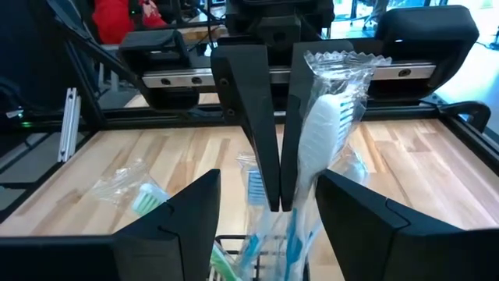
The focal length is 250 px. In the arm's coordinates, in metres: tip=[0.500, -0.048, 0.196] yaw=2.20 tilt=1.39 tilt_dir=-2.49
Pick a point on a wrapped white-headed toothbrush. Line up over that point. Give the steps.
Wrapped white-headed toothbrush: pixel (326, 124)
Spot straight below the gripper: (272, 187)
Error right in the image ≈ 0.022 m
Error up in the image ≈ -0.002 m
Image right, in the arm's axes = (cos(yaw), sin(yaw)) = (cos(2.20), sin(2.20)) = (-0.589, 0.808)
Image up, in the arm's axes = (-sin(yaw), cos(yaw)) = (-0.808, -0.589)
Move = error right × image right + error up × image up = 0.022 × (-0.589, 0.808) + (-0.002) × (-0.808, -0.589) = (-0.011, 0.019) m
New position = tip + move = (0.500, -0.048) + (-0.011, 0.019) = (0.489, -0.029) m
Distance to move = √((-0.011)² + 0.019²) = 0.022 m
Already lined up (within 0.02 m)? 0.022 ≥ 0.02, so no
